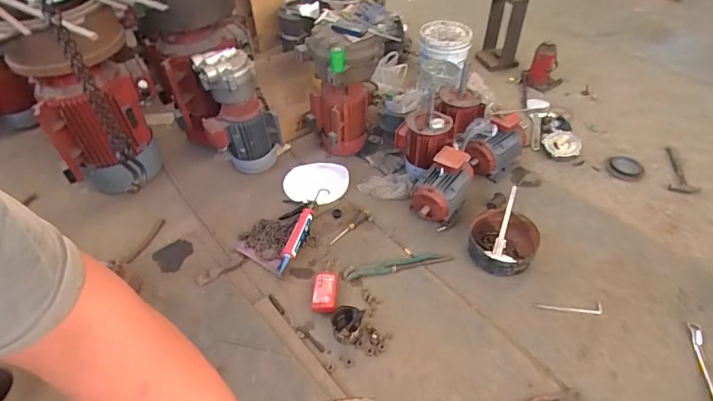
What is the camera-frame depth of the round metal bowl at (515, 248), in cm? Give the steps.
Edges: (468, 241), (540, 241)
True size across the line of sight ~ 26.8 cm
Apparent size = 540 - 468 = 72 px
Focal length ~ 450 px
Depth = focal length * true size / apparent size = 450 * 26.8 / 72 = 167.5 cm
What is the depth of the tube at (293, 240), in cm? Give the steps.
Edges: (311, 208), (279, 274)
True size across the line of sight ~ 28.3 cm
Apparent size = sqrt((311 - 279)**2 + (274 - 208)**2) = 73 px
Depth = focal length * true size / apparent size = 450 * 28.3 / 73 = 174.5 cm
